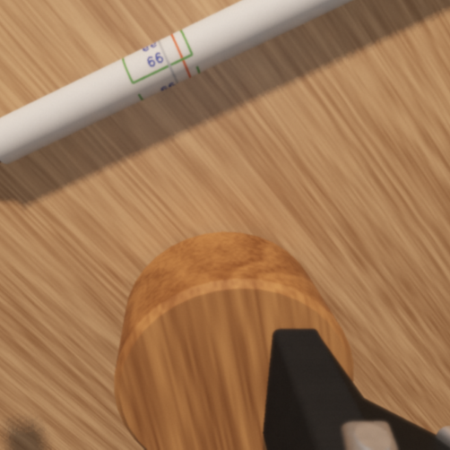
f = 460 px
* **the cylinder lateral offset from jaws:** 1.9cm to the right
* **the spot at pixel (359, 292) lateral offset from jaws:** 6.0cm to the right
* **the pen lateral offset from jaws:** 1.3cm to the right
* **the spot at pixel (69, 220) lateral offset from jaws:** 1.3cm to the left
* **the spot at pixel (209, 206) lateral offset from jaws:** 2.1cm to the right
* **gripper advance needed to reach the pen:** 2.0cm
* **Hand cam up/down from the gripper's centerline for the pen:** up
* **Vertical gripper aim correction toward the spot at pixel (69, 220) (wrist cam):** up
